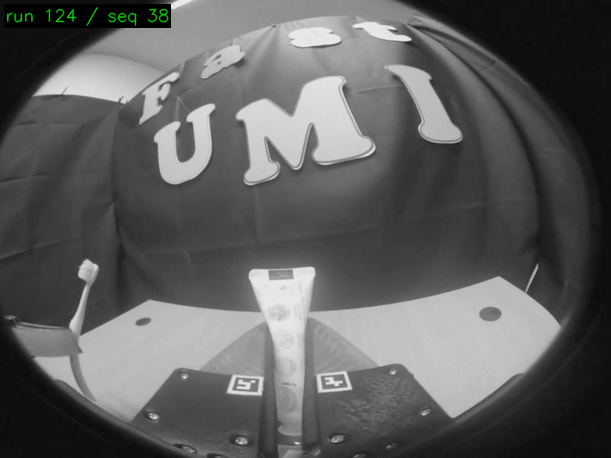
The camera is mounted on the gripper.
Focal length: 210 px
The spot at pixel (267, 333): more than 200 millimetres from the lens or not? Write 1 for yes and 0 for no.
0
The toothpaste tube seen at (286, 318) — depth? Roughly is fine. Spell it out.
one hundred sixteen millimetres
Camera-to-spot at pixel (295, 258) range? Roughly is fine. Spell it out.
four hundred eighty millimetres
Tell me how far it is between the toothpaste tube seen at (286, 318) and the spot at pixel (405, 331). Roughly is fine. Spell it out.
two hundred seventy-nine millimetres
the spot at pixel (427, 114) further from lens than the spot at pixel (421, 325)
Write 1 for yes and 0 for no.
1
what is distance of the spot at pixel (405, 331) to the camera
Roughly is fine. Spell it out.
two hundred seventy-seven millimetres
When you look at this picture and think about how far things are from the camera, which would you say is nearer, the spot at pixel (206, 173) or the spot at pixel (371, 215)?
the spot at pixel (371, 215)
